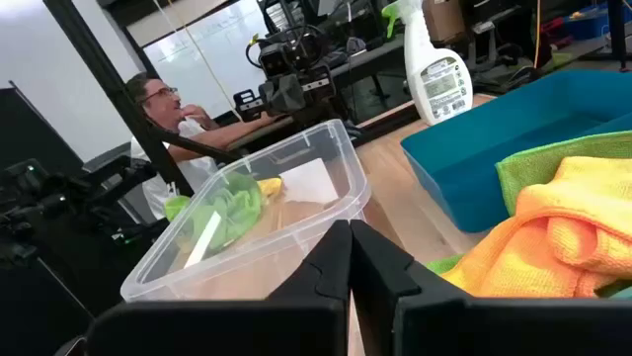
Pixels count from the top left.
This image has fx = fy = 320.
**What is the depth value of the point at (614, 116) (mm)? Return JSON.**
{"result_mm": 398}

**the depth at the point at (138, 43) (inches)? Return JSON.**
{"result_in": 127.2}

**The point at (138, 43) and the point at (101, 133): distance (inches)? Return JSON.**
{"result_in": 40.7}

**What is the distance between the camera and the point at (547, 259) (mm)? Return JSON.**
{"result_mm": 205}

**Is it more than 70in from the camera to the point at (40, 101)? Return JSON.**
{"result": true}

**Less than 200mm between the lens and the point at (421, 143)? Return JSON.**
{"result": false}

